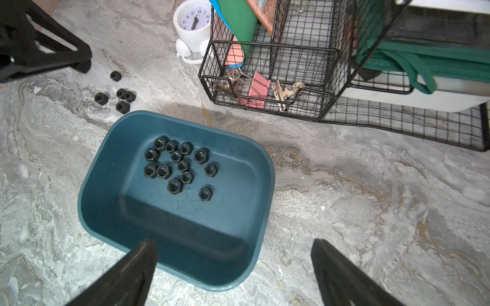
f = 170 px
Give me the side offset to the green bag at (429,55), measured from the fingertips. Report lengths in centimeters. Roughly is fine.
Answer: 19 centimeters right
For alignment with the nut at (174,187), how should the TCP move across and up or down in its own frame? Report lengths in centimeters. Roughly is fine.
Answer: 10 centimeters left; 9 centimeters down
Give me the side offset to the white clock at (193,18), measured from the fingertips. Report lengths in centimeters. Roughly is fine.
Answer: 9 centimeters left
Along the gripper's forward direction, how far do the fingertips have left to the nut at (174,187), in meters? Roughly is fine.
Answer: about 0.16 meters
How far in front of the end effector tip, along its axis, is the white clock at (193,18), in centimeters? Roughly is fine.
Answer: about 35 centimeters
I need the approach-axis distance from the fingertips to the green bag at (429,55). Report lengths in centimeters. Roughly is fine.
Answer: about 13 centimeters
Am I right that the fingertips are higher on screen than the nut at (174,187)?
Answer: no
